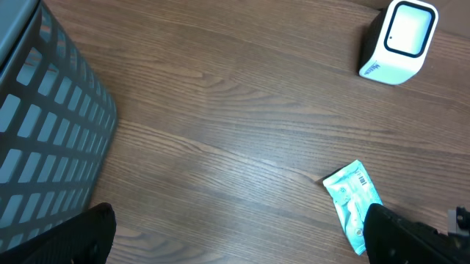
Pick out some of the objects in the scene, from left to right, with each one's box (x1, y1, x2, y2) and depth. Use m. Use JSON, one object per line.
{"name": "gray plastic basket", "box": [0, 0, 118, 252], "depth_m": 0.226}
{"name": "blue plastic packet", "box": [323, 160, 383, 255], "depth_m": 0.401}
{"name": "white black box device", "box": [359, 0, 438, 85], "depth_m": 0.403}

